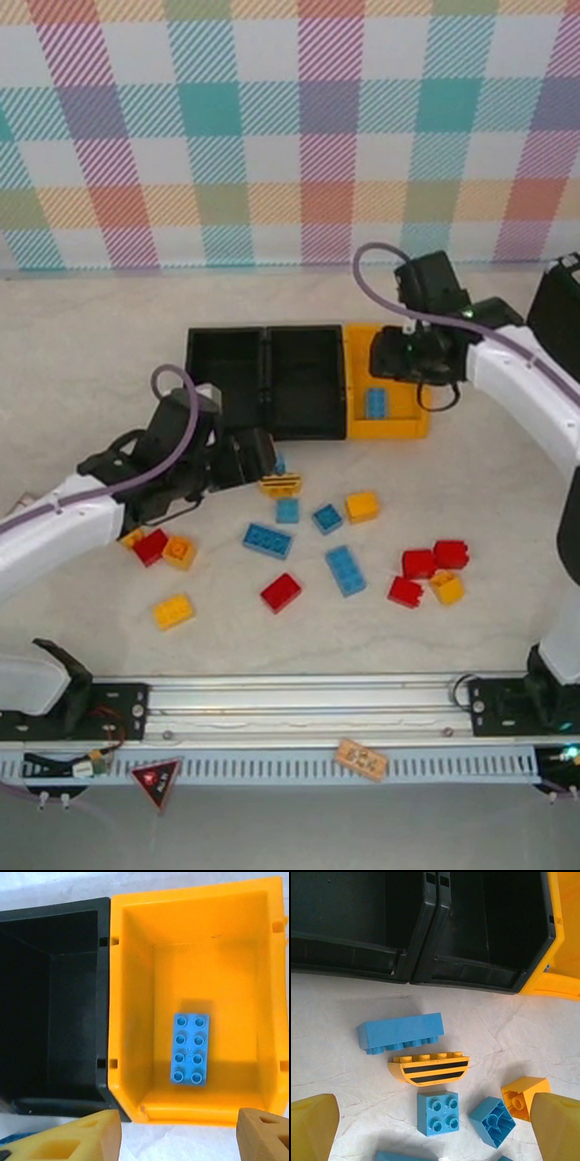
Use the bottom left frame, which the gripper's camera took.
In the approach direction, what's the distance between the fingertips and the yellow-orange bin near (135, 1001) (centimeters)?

12.6 cm

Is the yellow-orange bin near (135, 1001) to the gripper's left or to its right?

Left

